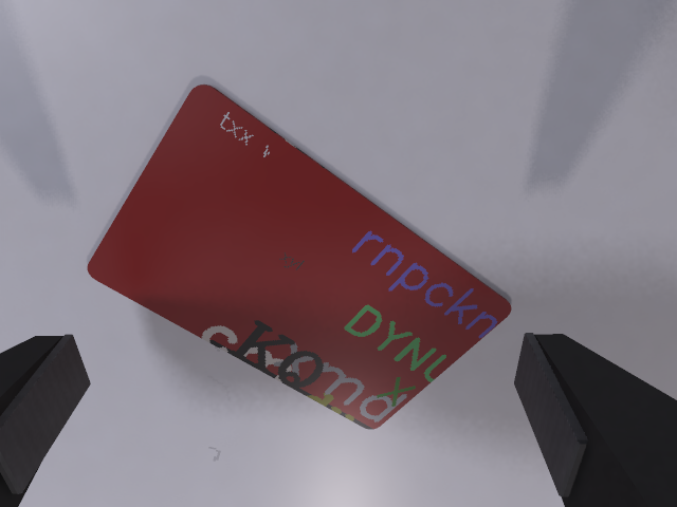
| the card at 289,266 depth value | 111 millimeters |
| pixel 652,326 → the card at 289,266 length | 89 millimeters |
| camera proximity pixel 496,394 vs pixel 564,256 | pixel 564,256 |
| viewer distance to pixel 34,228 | 108 millimeters |
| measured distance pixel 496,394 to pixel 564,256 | 43 millimeters |
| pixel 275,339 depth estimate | 122 millimeters |
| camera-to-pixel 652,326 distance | 120 millimeters |
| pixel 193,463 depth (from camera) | 146 millimeters |
